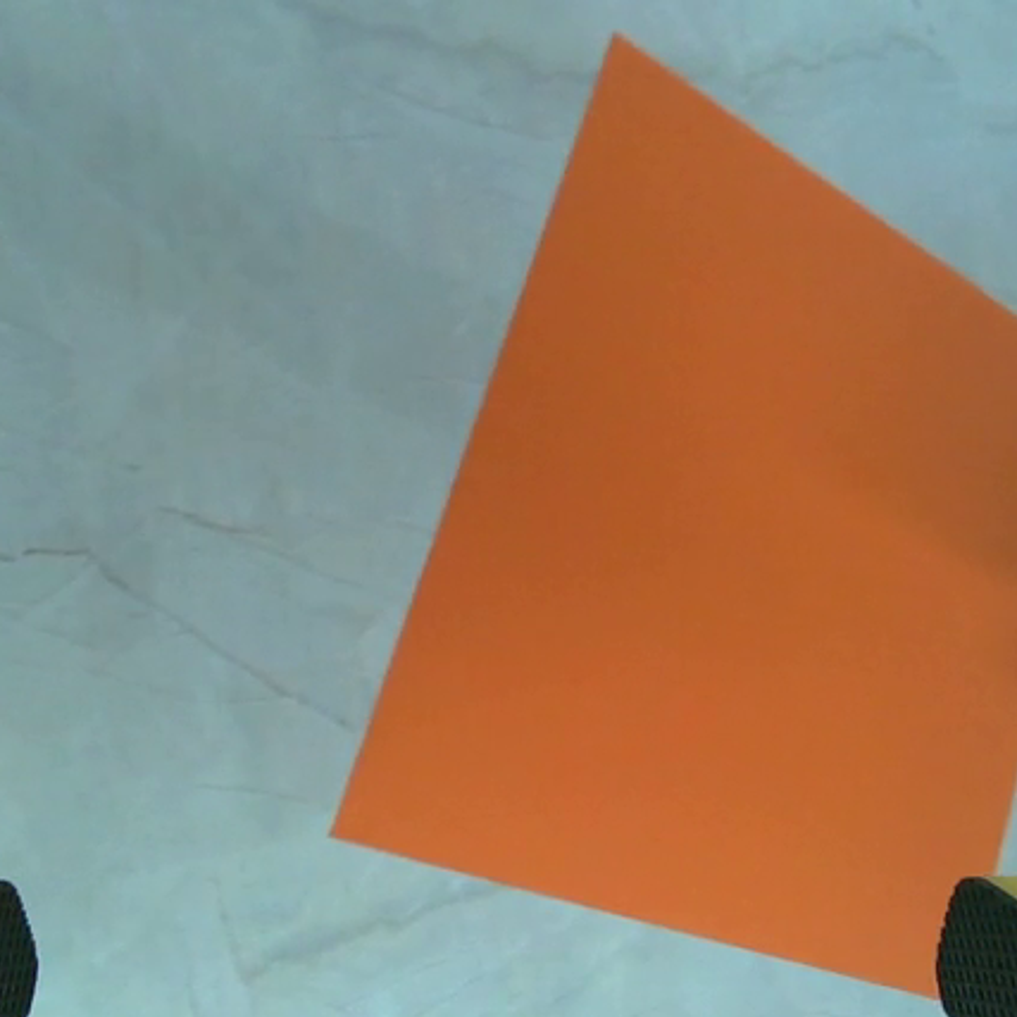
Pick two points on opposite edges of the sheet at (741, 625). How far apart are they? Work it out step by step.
Actual size ≈ 18.9 cm
Opposite edges: (639, 917), (882, 223)
Size in the image = √((882 - 639)² + (917 - 223)²) = 735 px
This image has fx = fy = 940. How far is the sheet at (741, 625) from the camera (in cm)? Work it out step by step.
Distance from the camera = focal length · actual size / size in the image = 940 · 18.9 / 735 = 24.2 cm
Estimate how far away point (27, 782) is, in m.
0.165
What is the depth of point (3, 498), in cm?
16.4
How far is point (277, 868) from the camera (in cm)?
18.2
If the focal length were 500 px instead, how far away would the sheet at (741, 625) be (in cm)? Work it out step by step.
Distance from the camera = focal length · actual size / size in the image = 500 · 18.9 / 735 = 12.9 cm
